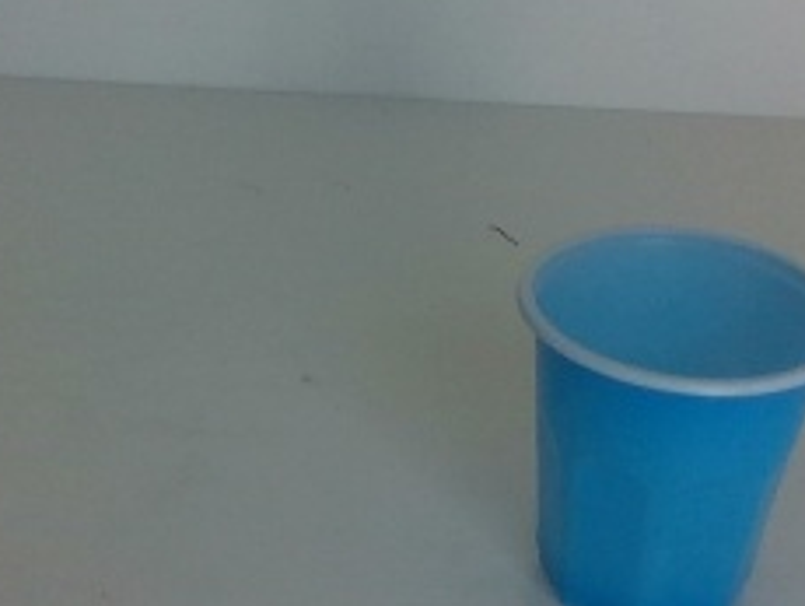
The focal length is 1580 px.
How long is the cup at (684, 432) (mm)? Format: JSON
=> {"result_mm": 92}
What would you say the width of the cup at (684, 432) is (mm)? Format: JSON
=> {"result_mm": 56}
depth of the cup at (684, 432)
(in mm) Format: JSON
=> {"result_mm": 326}
